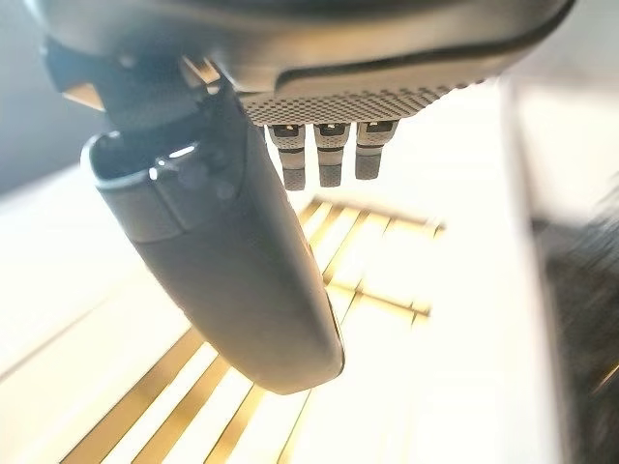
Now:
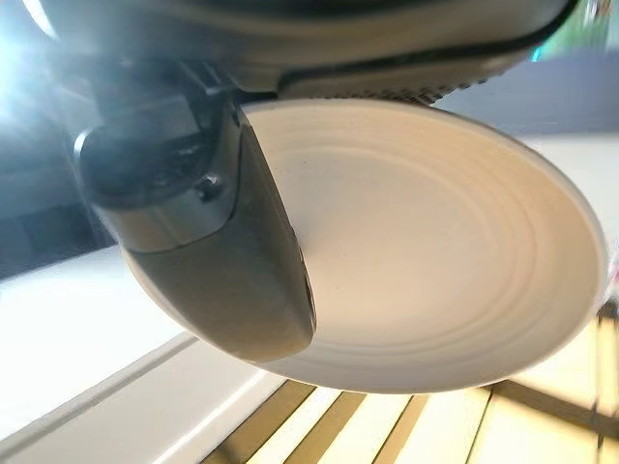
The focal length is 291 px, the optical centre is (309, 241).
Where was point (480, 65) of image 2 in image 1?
on the gripper
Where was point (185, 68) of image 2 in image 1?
on the gripper
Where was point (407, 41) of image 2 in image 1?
on the gripper
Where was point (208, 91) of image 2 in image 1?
on the gripper
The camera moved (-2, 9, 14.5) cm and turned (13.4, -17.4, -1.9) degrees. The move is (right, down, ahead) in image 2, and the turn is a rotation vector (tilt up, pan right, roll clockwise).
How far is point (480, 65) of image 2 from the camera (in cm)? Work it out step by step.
In image 1: it moves with the camera, so can't triangulate
Estimated depth ~ 4.9 cm
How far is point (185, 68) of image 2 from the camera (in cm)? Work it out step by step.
In image 1: it moves with the camera, so can't triangulate
Estimated depth ~ 4.9 cm
